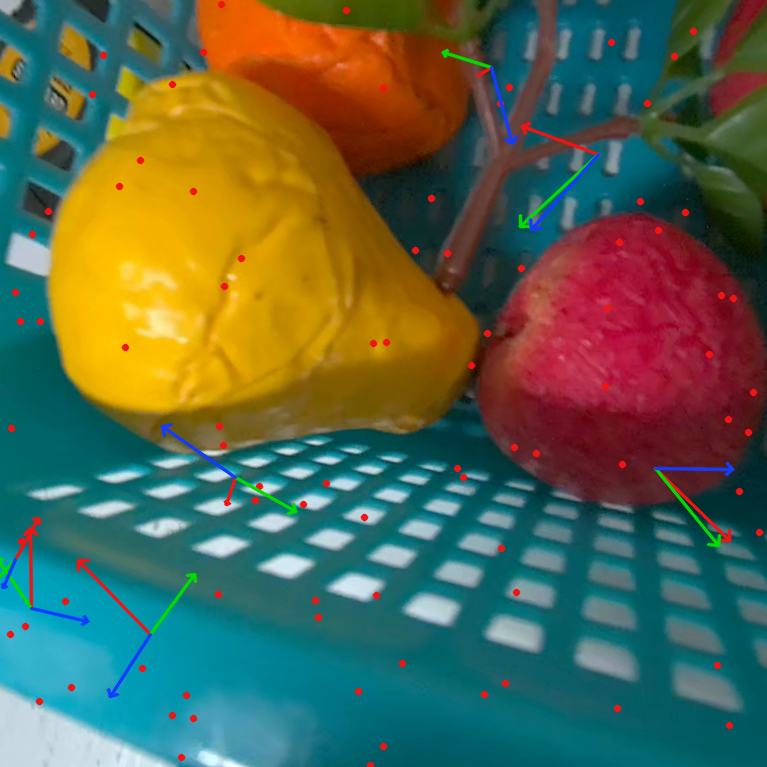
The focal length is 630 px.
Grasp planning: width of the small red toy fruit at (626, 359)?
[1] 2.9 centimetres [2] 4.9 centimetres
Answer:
[2] 4.9 centimetres
